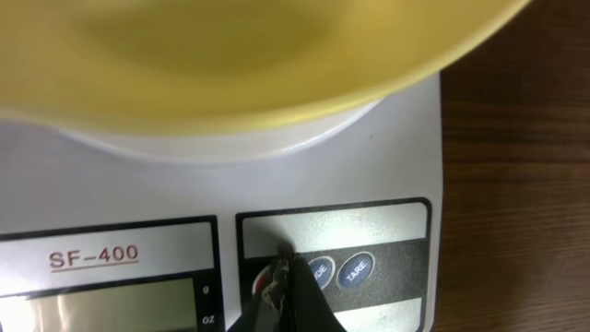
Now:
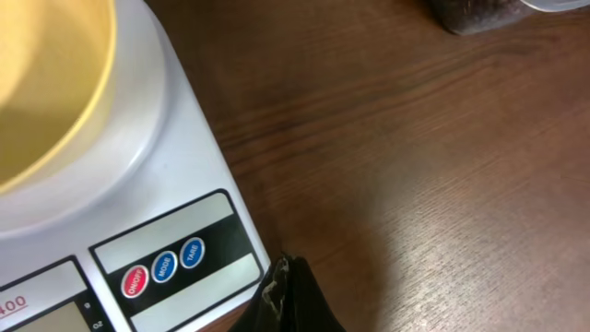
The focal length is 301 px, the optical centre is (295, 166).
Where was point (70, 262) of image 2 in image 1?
[207, 224]
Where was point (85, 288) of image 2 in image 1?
[211, 266]
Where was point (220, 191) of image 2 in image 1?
[423, 201]
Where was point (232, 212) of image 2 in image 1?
[424, 236]
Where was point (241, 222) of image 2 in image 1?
[427, 254]
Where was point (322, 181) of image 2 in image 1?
[516, 228]
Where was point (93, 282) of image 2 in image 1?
[223, 263]
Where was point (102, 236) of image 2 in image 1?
[259, 205]
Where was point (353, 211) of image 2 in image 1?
[536, 282]
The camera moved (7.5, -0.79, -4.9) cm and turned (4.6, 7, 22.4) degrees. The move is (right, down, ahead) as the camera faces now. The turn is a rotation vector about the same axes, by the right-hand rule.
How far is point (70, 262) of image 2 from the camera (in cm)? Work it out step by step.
In image 1: (207, 224)
Lens distortion: small
Corrected for the turn = (207, 224) rotated by (-4.6, -7, -22.4) degrees = (200, 290)
Shift in x = 200 - 70 = 130 px
Pixels from centre = 200 - 295 = -95 px
Depth = (focal length × move right - pixels from centre × move ahead) / shift = (301 × 7.5 - (-95) × (-4.9)) / 130 = (2257.5 - 465.5) / 130 = 1792 / 130 = 13.8 cm
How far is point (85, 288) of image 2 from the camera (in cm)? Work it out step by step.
In image 1: (211, 266)
Lens distortion: small
Corrected for the turn = (211, 266) rotated by (-4.6, -7, -22.4) degrees = (220, 331)
Shift in x = 220 - 85 = 135 px
Pixels from centre = 220 - 295 = -75 px
Depth = (focal length × move right - pixels from centre × move ahead) / shift = (301 × 7.5 - (-75) × (-4.9)) / 135 = (2257.5 - 367.5) / 135 = 1890 / 135 = 14.0 cm
